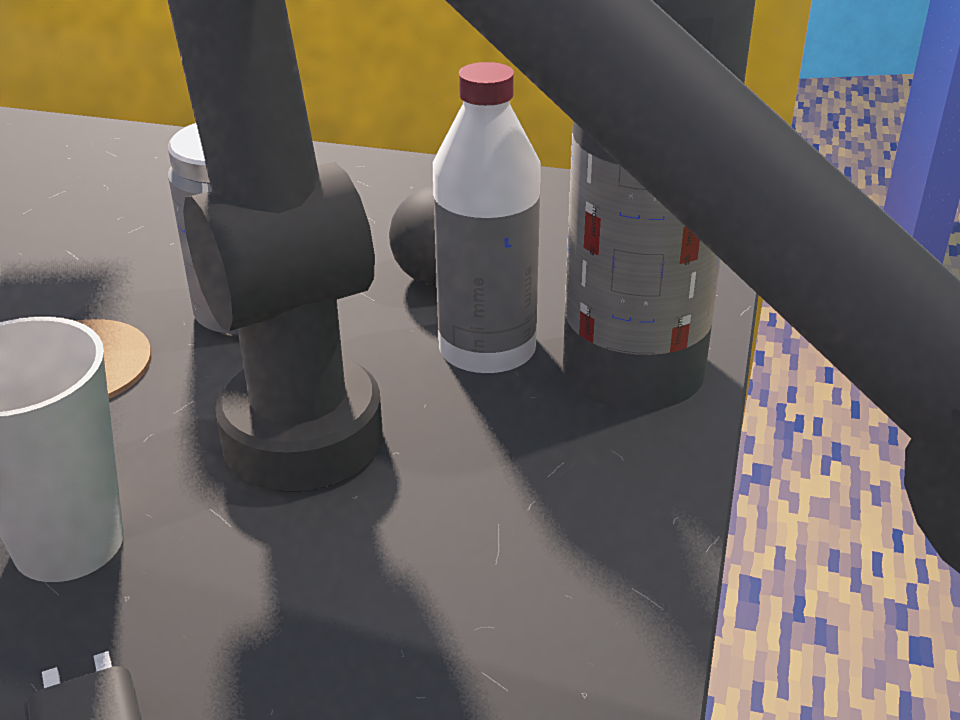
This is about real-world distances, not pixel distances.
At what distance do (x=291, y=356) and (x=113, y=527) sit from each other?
12.2cm

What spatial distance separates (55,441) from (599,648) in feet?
0.863

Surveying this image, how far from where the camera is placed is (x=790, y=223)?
398 mm

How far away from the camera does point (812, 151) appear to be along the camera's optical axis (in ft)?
1.341

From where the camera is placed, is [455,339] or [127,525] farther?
[455,339]

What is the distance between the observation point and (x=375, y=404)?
0.620 meters

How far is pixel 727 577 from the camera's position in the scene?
5.910 ft

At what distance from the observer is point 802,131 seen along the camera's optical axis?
3.179 metres

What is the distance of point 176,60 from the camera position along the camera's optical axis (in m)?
1.140

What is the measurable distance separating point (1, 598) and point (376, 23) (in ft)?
2.240

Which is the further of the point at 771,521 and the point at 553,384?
the point at 771,521

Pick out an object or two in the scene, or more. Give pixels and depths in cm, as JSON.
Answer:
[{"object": "cup", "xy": [56, 450], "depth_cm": 50.7}]

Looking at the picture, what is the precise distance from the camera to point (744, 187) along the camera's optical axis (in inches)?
15.79

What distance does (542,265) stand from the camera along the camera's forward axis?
0.802 metres

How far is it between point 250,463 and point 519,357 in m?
0.185

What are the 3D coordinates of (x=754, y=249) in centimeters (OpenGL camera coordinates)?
(9.8, 4.0, -40.6)

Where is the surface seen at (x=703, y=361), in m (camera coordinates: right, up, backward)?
(0.133, -0.001, -0.672)

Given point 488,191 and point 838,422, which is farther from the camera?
point 838,422
